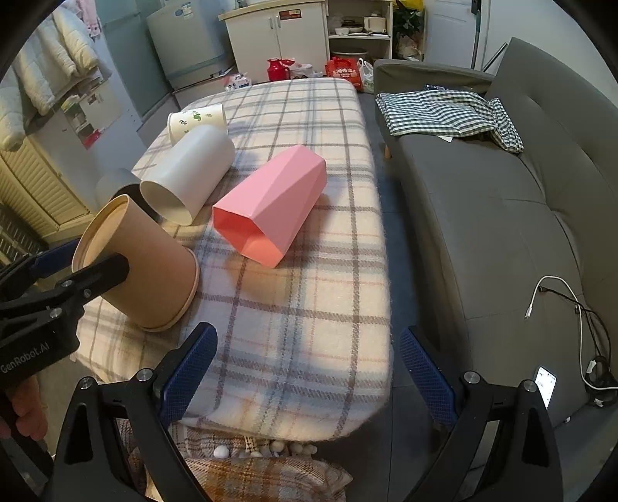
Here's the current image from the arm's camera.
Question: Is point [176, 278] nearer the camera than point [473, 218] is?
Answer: yes

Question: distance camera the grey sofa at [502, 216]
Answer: Roughly 42.7 cm from the viewpoint.

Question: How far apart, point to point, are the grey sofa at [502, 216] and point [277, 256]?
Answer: Around 55.3 cm.

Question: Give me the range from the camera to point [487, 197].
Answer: 45.9 cm.

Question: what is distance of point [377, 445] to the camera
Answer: 45.7 cm.

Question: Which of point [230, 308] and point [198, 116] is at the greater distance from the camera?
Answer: It's point [198, 116].

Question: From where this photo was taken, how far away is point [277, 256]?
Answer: Estimated at 19.0 cm.

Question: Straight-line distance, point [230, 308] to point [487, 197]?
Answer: Just about 60.9 cm.

